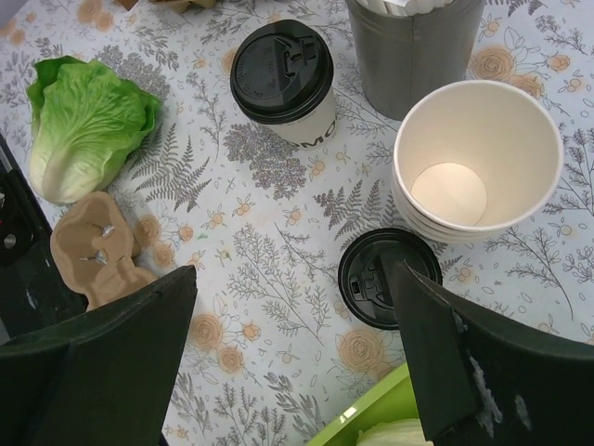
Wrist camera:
Tell me whether point (478, 84) is closer to the camera than point (92, 386). Yes or no?
Answer:
No.
Say the depth of point (238, 216). Use cm.
Answer:
41.7
Figure out whether point (565, 238) or point (220, 301) is nearer the camera.
Answer:
point (565, 238)
Can you tell how much farther the camera is from point (18, 268) than from point (390, 424) in cm?
Answer:
19.7
Estimate the distance that separates point (18, 268) and point (390, 424). Use cm.
Answer:
51.7
